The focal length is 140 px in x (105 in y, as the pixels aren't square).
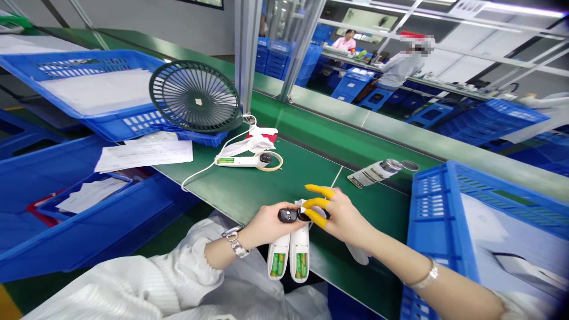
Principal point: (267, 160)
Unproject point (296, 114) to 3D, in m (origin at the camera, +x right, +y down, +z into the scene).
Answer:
(0.148, -0.312, 0.708)

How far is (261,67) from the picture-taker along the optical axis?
8.891 ft

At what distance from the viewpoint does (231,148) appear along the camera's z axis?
42.1 centimetres

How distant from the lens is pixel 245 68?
1.219 ft

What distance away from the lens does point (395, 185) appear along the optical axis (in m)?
0.476

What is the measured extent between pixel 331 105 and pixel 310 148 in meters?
0.516

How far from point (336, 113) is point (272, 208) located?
2.495 ft

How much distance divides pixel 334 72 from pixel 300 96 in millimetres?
3658

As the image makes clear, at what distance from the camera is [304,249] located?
253mm

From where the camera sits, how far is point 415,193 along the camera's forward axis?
1.334ft

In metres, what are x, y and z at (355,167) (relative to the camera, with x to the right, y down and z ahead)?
(0.290, 0.029, 0.457)

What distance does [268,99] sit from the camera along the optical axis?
77.9 cm

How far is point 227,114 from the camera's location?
1.046 ft

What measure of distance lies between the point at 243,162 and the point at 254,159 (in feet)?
0.100

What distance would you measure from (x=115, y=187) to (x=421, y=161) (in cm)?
136.3

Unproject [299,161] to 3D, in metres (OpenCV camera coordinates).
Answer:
(0.102, 0.002, 0.434)

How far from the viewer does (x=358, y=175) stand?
1.241 ft

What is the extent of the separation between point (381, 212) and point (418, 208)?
4.40 inches
